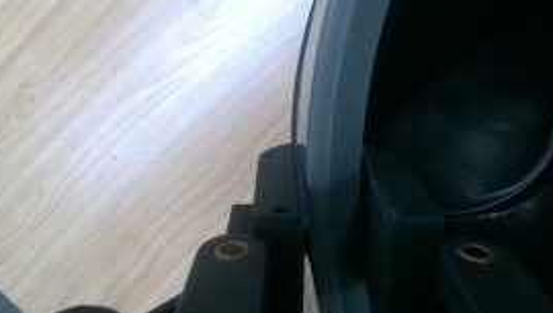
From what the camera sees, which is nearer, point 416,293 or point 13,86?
point 416,293

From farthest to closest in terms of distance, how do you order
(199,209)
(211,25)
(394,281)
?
(199,209), (211,25), (394,281)

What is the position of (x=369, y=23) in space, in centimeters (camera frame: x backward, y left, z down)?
(-8.5, -1.8, -2.5)

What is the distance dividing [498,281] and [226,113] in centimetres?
34.3

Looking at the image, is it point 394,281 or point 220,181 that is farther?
point 220,181

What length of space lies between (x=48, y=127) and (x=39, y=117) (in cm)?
1.2

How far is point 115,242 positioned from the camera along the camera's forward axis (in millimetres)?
423

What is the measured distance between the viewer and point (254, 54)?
0.384 metres

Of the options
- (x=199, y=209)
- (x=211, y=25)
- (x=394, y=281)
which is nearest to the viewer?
(x=394, y=281)

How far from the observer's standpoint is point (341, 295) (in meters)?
0.092

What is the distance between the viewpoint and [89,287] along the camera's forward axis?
43.3cm

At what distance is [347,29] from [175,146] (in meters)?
0.336

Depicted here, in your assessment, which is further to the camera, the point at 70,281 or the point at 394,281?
the point at 70,281

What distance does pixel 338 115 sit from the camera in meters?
0.087

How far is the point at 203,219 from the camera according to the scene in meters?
0.412

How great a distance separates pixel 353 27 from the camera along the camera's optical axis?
0.084 meters

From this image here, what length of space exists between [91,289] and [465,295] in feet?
1.440

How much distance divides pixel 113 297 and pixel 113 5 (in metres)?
0.272

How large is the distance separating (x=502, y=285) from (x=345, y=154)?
37 millimetres

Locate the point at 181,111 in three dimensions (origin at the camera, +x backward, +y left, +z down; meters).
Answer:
(-0.397, 0.084, -0.040)

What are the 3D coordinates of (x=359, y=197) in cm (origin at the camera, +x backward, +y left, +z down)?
(-9.1, -1.7, 0.8)

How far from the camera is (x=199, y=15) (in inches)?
15.06

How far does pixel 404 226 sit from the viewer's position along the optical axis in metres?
0.074
